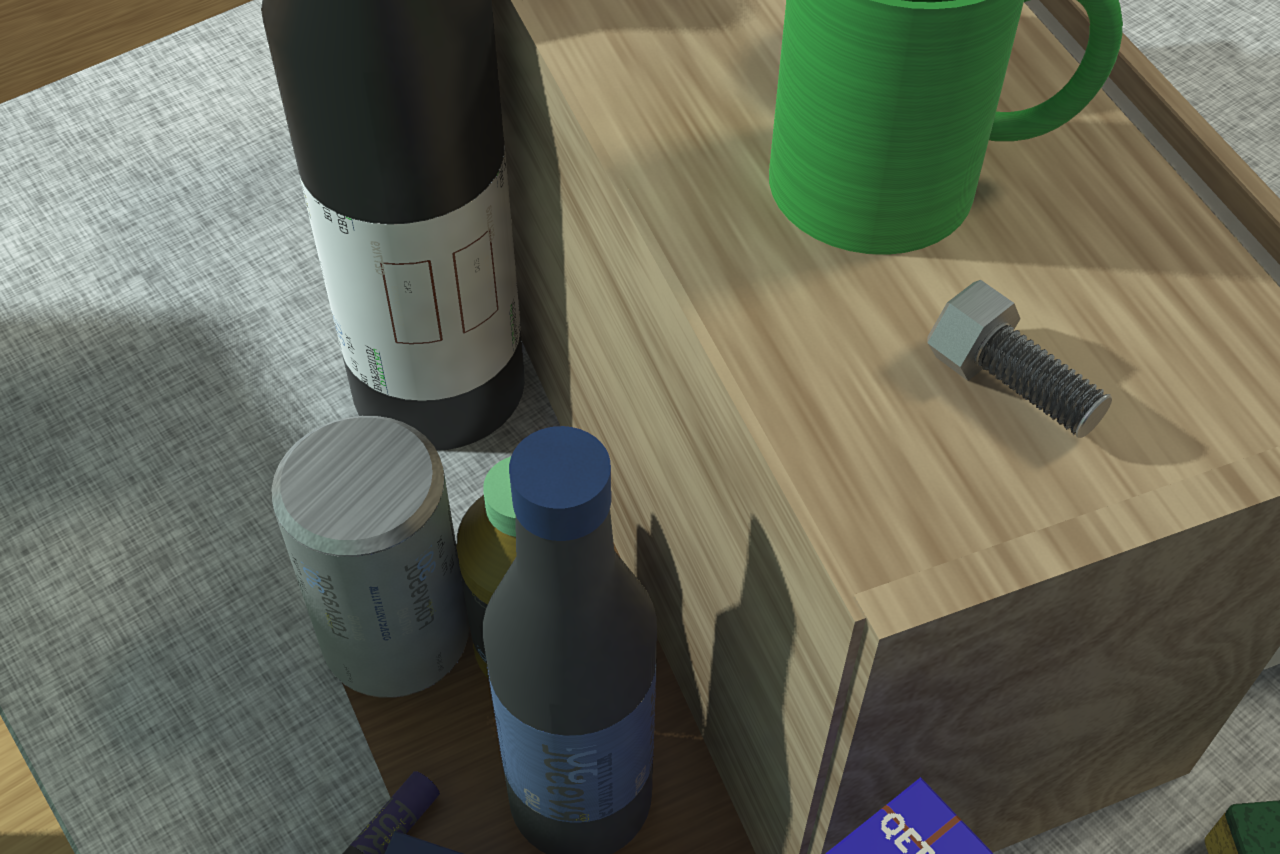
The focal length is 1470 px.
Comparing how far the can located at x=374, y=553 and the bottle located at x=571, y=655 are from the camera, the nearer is the bottle.
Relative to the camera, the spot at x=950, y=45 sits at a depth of 42.0 cm.
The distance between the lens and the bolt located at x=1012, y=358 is 43.6 cm.
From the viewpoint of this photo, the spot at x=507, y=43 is 59.6 cm away.
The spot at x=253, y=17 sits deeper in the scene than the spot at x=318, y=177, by 33.8 cm.
